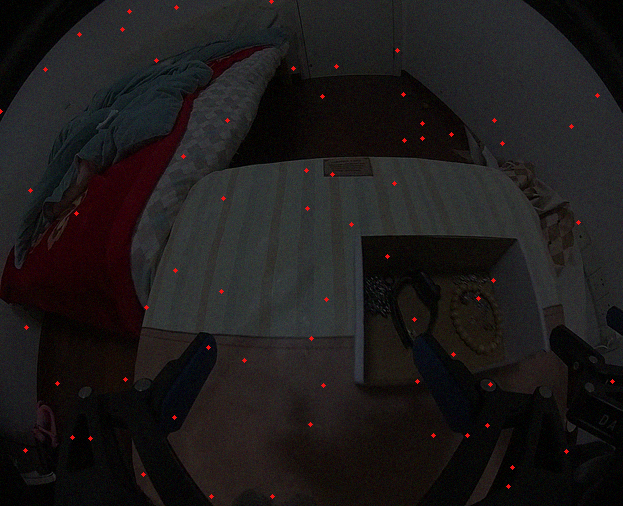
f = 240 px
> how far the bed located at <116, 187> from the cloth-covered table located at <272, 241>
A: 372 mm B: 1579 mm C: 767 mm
A
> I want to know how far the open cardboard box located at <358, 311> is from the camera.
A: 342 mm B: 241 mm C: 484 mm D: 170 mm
D
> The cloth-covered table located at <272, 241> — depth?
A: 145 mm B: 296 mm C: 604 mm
B
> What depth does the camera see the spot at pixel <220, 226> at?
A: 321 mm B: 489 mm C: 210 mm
A
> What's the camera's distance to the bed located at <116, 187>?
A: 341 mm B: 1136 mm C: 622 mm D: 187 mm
A
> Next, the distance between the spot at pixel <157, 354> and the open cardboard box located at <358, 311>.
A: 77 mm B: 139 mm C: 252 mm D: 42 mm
C
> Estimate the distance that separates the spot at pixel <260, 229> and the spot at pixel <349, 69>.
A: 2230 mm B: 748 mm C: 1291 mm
A
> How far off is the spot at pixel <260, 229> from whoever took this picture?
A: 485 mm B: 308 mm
B
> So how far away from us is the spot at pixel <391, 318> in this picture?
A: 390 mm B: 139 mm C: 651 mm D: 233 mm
D
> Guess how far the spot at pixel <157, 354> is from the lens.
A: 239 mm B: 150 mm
A
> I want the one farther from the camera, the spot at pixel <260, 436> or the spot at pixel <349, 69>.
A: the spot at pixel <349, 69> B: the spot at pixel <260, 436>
A
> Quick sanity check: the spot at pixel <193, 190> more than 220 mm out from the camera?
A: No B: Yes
B
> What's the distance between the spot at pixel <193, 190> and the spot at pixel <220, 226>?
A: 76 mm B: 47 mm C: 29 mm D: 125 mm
D
